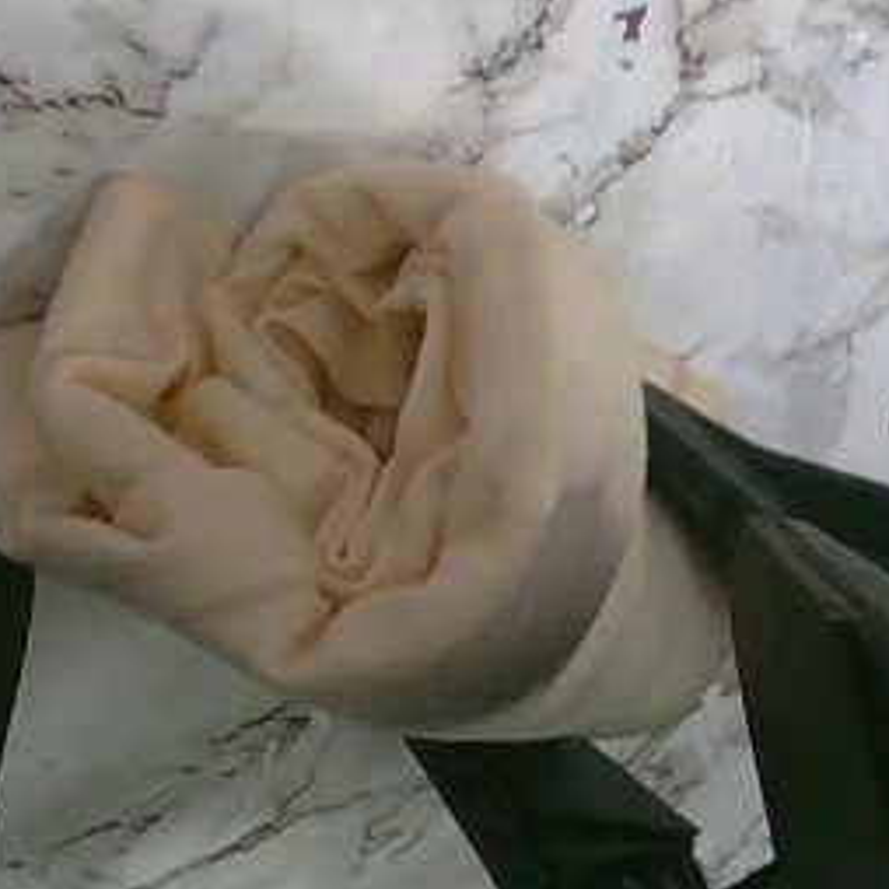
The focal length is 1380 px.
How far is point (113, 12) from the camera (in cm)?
13.9
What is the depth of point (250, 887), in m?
0.218
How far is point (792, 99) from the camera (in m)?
0.229
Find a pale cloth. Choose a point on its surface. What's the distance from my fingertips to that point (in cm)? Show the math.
Where the fingertips would meet: pixel (376, 551), depth ≈ 14.9 cm
Pale cloth: pixel (337, 439), depth ≈ 14.0 cm
Forward = object depth - fingertip depth = 14.0 - 14.9 = -0.9 cm
Right of the fingertips ≈ -0.4 cm
Down from the fingertips ≈ -1.3 cm
Distance = √(forward² + right² + down²) = √((-0.9)² + (-0.4)² + (-1.3)²) = 1.6 cm
